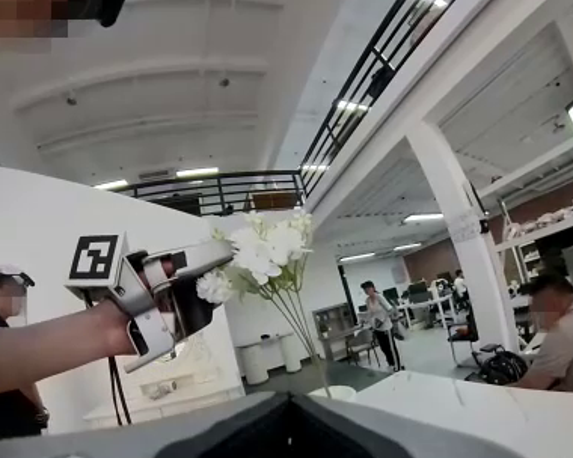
Which has the larger distance to the camera, the flowers seen at 264,250 or the spot at 474,377?
1: the flowers seen at 264,250
2: the spot at 474,377
2: the spot at 474,377
Which one is deeper in the image, the spot at 374,205 or the spot at 474,339?
1: the spot at 374,205
2: the spot at 474,339
1: the spot at 374,205
Is the spot at 320,258 in excess of 30 ft from the lens?
1: Yes
2: No
2: No
Tell me the distance from the viewpoint to the spot at 151,149.
1: 19 ft
2: 40 ft
3: 9 ft
1: 19 ft
Estimate depth: the spot at 211,211.
1: 30 ft
2: 64 ft
3: 14 ft
3: 14 ft
What's the distance from my viewpoint to the spot at 278,88?
1: 8 ft
2: 16 ft
2: 16 ft
Give an estimate of the distance between the spot at 278,88 and the flowers seen at 264,250.
1: 18 ft
2: 10 ft
1: 18 ft
